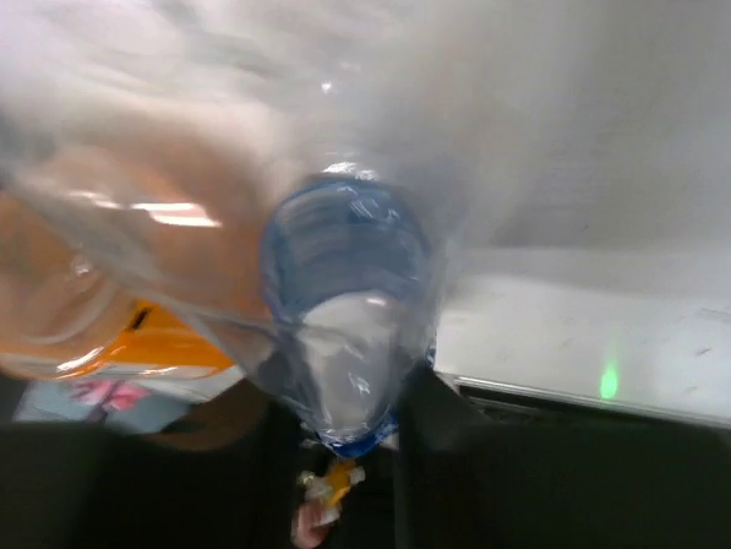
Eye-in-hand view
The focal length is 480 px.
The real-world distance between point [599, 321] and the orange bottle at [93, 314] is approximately 178 mm.
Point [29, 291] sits 135 mm from the camera.
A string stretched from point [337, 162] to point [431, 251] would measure 53 mm.
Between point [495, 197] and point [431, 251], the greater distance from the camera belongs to point [431, 251].
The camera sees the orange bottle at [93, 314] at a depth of 132 mm.
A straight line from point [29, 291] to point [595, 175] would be 154 mm long.
